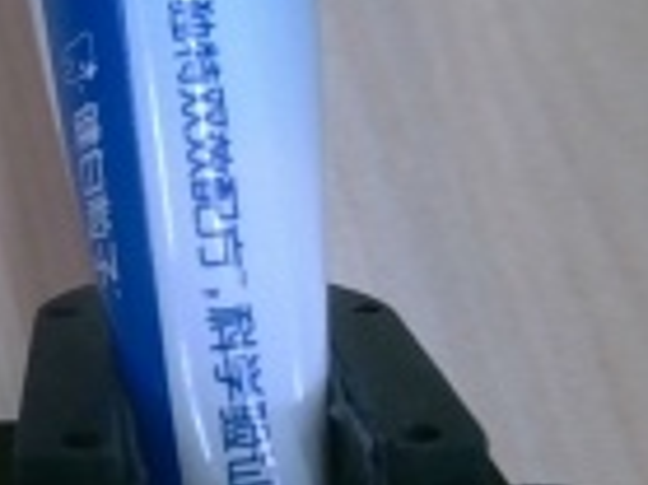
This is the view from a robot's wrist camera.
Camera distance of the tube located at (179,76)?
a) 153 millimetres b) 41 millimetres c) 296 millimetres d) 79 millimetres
d) 79 millimetres
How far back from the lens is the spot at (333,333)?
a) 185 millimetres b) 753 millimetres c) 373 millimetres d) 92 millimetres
d) 92 millimetres
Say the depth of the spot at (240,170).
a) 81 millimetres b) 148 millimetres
a) 81 millimetres
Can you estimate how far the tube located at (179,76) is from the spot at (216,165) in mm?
7 millimetres
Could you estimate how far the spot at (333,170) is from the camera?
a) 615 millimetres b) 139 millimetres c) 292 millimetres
b) 139 millimetres
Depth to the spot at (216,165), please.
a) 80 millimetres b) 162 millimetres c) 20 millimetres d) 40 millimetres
a) 80 millimetres
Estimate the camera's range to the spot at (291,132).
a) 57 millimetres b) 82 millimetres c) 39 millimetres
b) 82 millimetres
